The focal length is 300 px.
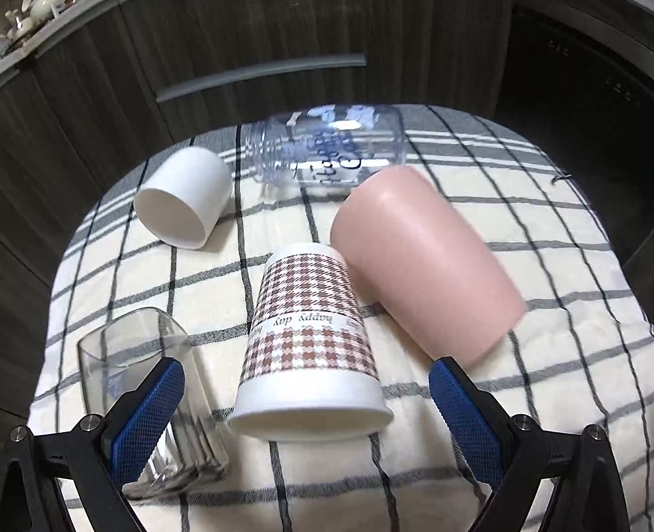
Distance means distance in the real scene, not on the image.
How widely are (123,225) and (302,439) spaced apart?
0.268 m

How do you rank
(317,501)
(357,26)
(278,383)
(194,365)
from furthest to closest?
(357,26) > (194,365) > (317,501) > (278,383)

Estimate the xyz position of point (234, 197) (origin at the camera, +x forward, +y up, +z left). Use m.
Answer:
(0.265, 0.064, 0.086)

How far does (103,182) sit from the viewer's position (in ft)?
2.818

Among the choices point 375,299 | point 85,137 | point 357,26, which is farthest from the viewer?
point 85,137

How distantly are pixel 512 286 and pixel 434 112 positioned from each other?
293mm

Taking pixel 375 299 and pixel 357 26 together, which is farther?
pixel 357 26

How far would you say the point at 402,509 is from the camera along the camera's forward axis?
11.8cm

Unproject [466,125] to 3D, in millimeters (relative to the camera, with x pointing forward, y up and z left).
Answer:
(318, 176, -177)

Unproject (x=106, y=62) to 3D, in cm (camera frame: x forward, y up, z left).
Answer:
(52.0, 58.1, 60.0)

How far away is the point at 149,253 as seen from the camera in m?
0.232

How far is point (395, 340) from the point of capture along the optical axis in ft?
0.586

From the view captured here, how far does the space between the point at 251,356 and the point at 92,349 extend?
9.8 centimetres

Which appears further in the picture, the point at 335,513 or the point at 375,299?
the point at 375,299

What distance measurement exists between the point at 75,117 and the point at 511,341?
1164 mm

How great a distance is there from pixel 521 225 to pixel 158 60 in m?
0.879

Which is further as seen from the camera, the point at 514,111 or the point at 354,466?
the point at 514,111

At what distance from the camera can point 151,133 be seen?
0.754m

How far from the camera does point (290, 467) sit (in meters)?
0.138

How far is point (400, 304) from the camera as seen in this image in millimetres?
150

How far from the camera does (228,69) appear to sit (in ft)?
2.109

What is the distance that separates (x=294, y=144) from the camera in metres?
0.210

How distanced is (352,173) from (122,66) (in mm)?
828
